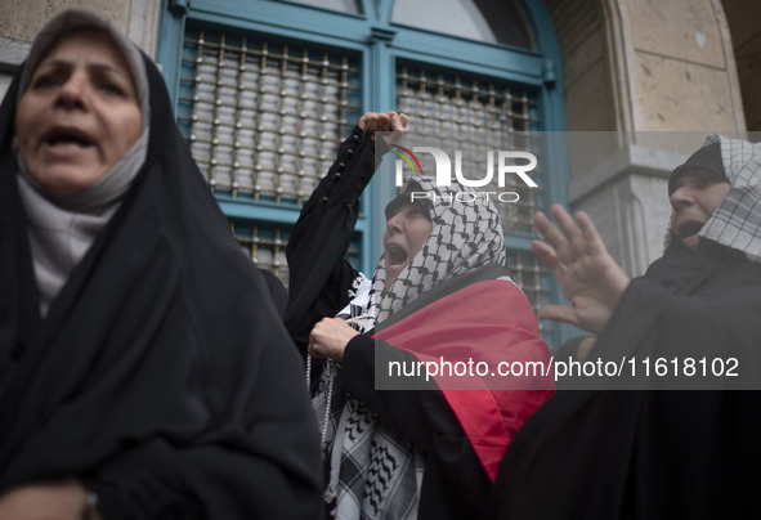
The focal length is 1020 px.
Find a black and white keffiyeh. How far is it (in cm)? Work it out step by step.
Location: (349, 421)
Edges: (344, 516), (457, 184)
Apparent span = √((457 − 344)² + (516 − 184)²) = 351 px
Real span ≈ 68.0 cm
Distance = focal length × real span ÷ apparent span = 1020 × 68.0 ÷ 351 = 197.6 cm
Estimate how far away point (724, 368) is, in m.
1.68
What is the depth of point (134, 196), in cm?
148.0
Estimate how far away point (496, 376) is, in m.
1.85
